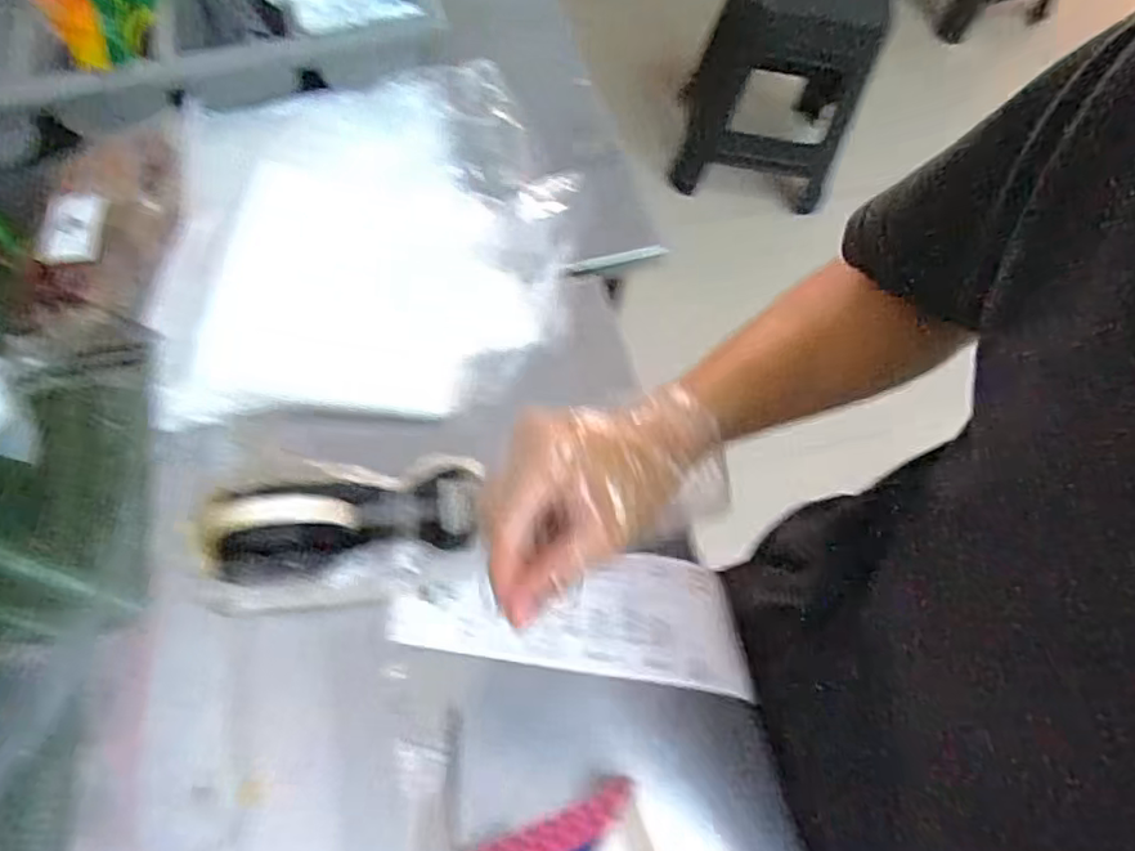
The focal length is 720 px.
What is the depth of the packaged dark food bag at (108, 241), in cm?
57.7
